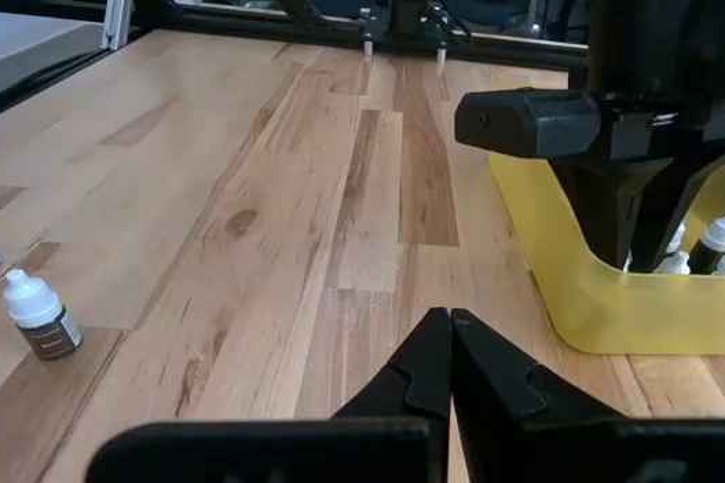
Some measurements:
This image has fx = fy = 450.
- Suppose the image were accidentally flipped top-to-bottom. On which side of centre would the bottle located at <37, 311> then be, right or left?
- Left
- Does the left half of the photo contain less or more of the bottle located at <37, 311> than the right half?
- More
